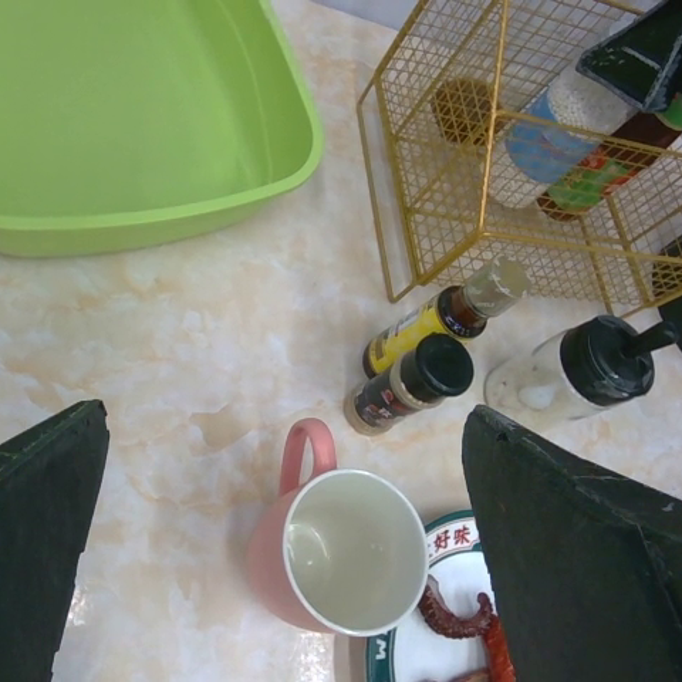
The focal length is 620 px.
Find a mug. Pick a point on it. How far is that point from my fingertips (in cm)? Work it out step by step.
Where the fingertips would meet: pixel (278, 421), depth ~ 14.9 cm
Mug: pixel (337, 550), depth ~ 38.3 cm
Ahead = object depth - fingertip depth = 38.3 - 14.9 = 23.4 cm
Right of the fingertips ~ 3.7 cm
Down from the fingertips ~ 11.2 cm
Distance = sqrt(ahead**2 + right**2 + down**2) = sqrt(23.4**2 + 3.7**2 + 11.2**2) = 26.2 cm
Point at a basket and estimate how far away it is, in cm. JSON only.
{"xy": [429, 157], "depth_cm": 58.9}
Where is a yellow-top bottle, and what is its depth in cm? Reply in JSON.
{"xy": [455, 316], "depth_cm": 38.2}
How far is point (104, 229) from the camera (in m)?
0.366
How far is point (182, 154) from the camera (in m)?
0.491
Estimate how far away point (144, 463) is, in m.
0.392
